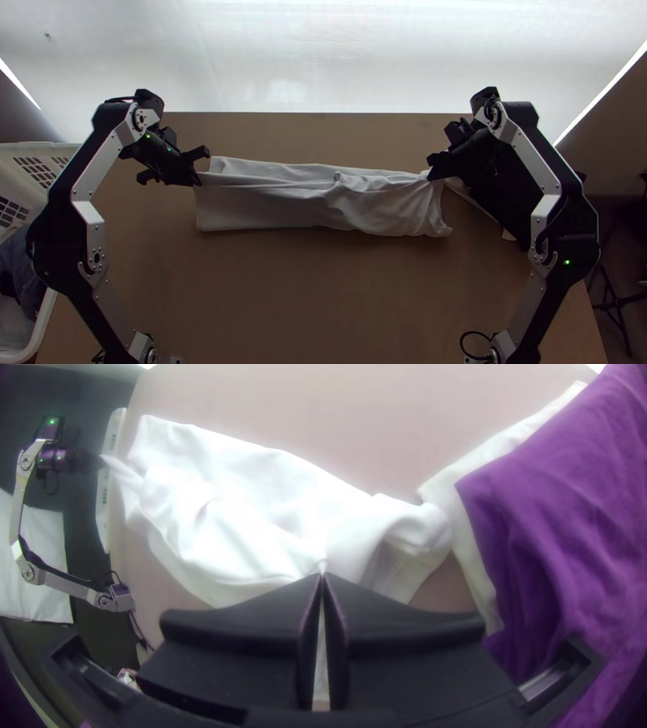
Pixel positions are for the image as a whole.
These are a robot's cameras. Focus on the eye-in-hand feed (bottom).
The camera depth at pixel (339, 390) is 19 cm.
Comparing pixel (316, 419) and pixel (394, 446), the more distant object is pixel (316, 419).
Of pixel (434, 410) and pixel (363, 424), the one with the larger depth is pixel (363, 424).
The z-distance from the camera to pixel (404, 560) is 15 cm.
The camera depth at pixel (495, 456) is 12 cm.
